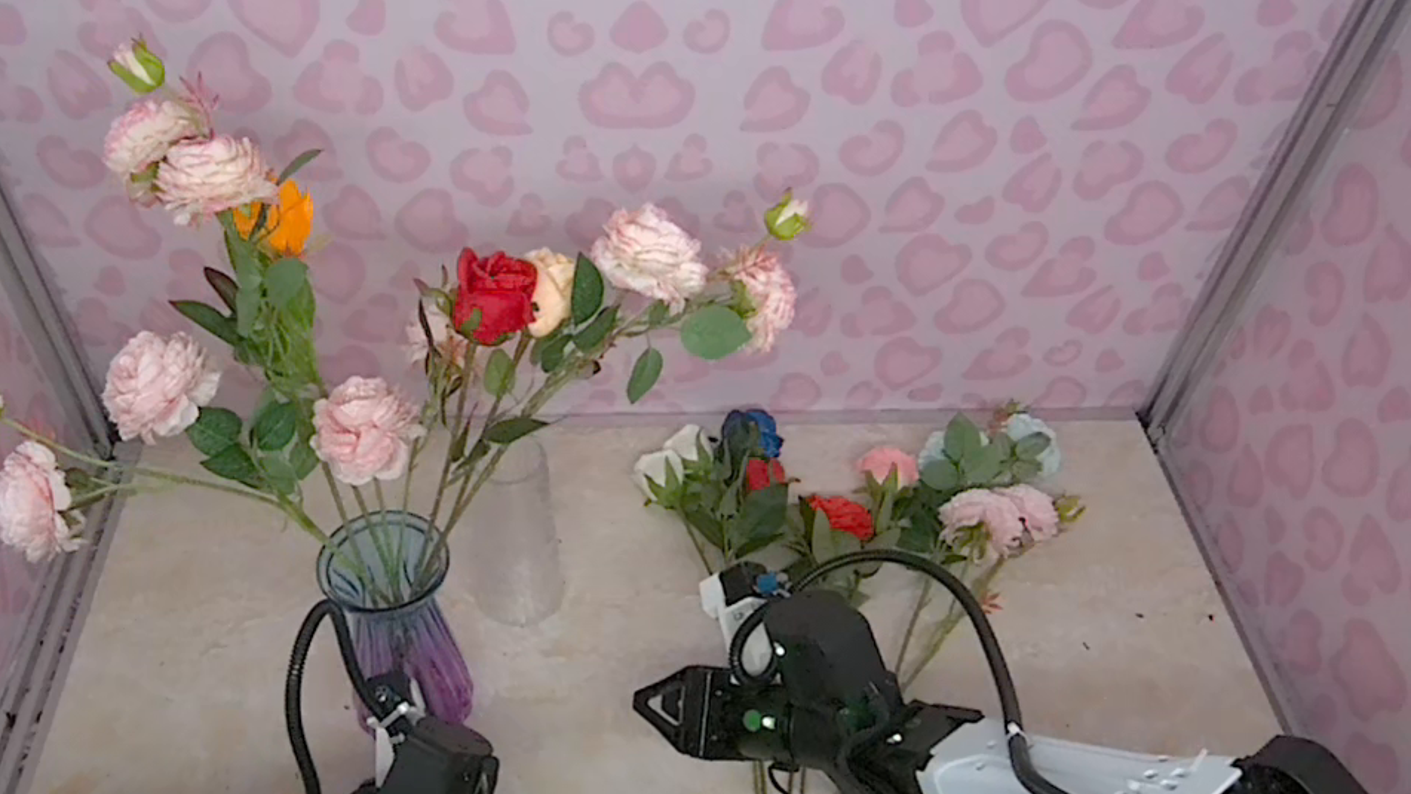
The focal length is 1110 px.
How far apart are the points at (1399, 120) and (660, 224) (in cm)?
68.0
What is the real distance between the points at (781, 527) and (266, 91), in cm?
62.8
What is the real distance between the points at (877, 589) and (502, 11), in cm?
63.2
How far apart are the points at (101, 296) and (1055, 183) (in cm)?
94.8
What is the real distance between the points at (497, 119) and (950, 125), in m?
0.41
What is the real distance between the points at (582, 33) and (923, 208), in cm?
37.1
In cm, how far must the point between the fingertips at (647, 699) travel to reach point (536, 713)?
14.5
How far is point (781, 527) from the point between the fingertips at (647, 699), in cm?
29.3
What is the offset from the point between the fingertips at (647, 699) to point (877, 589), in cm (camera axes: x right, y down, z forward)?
23.8, -7.6, 19.1
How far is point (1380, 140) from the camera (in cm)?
94.0
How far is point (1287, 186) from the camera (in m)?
1.02
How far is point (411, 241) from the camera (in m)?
1.10
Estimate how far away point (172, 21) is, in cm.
92.7
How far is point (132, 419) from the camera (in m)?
0.71
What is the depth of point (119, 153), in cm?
73.8
